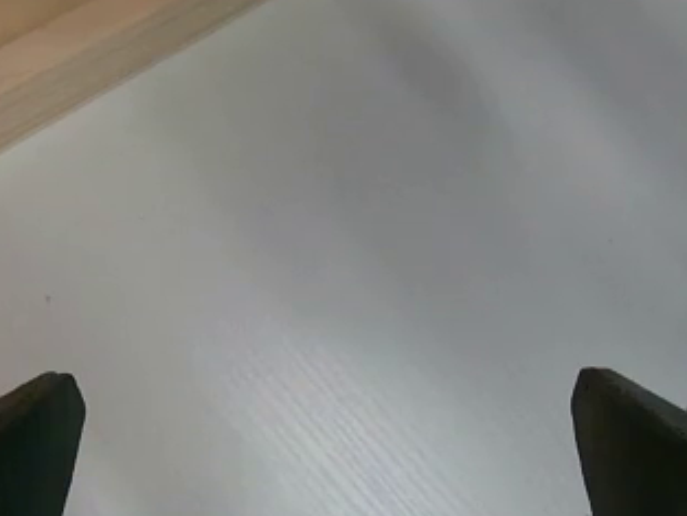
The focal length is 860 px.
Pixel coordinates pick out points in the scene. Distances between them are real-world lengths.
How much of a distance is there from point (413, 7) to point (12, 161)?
22.5 centimetres

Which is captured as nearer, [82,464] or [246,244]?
[82,464]

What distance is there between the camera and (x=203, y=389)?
0.366m

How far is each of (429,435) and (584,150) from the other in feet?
0.618

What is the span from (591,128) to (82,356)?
30.1 cm

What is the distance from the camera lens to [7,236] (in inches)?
14.07

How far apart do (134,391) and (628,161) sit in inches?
11.83

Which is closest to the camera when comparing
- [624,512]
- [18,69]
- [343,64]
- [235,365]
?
[624,512]

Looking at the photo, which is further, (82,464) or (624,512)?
(82,464)

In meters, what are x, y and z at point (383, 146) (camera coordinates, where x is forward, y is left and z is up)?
(0.432, -0.020, 0.056)

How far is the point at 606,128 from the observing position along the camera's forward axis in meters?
0.487

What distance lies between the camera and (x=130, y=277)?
37.0 centimetres

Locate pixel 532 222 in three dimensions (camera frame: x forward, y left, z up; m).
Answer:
(0.450, -0.098, 0.018)

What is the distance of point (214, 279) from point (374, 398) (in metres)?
0.090

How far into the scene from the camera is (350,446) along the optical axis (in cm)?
38.0

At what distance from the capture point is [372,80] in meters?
0.442

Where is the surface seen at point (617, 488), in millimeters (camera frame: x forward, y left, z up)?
(125, -40, -34)

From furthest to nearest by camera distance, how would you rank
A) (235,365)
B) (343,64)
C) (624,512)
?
(343,64), (235,365), (624,512)

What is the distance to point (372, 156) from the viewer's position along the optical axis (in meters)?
0.428

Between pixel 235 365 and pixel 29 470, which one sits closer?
pixel 29 470

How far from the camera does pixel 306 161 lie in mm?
415

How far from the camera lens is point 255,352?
37.9 cm

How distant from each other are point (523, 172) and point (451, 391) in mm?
128
